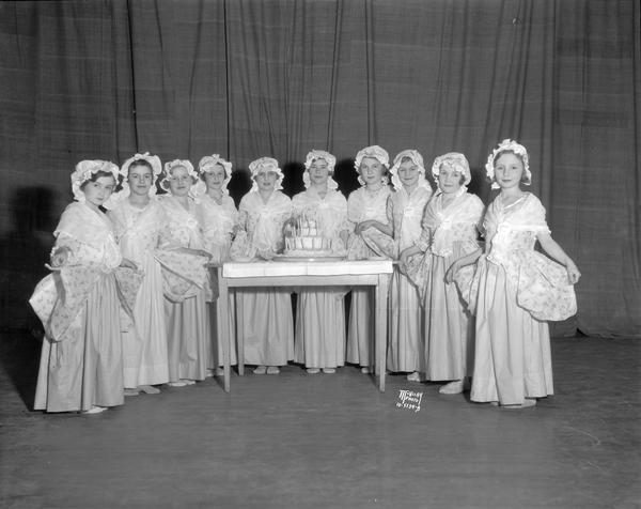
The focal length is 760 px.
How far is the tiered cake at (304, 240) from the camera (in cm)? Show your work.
Edge pixels: (284, 241), (330, 241)
Actual span ≈ 30.2 cm
Span in the image = 330 - 284 = 46 px
Distance = focal length · actual span / span in the image = 760 · 30.2 / 46 = 499.0 cm
